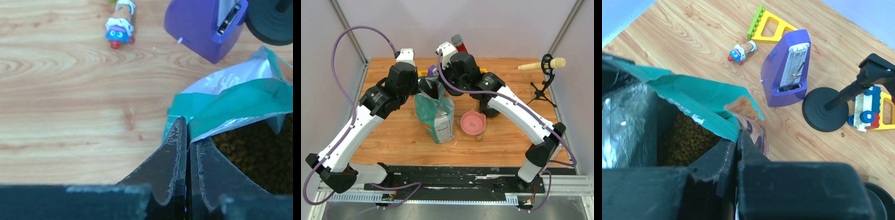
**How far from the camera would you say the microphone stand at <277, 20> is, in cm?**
Approximately 47.4 cm.

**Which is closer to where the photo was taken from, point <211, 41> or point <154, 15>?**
Looks like point <211, 41>.

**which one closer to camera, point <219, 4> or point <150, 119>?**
Point <219, 4> sits closer.

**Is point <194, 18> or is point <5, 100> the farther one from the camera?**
It's point <5, 100>.

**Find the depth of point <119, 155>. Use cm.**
Around 47.8 cm.

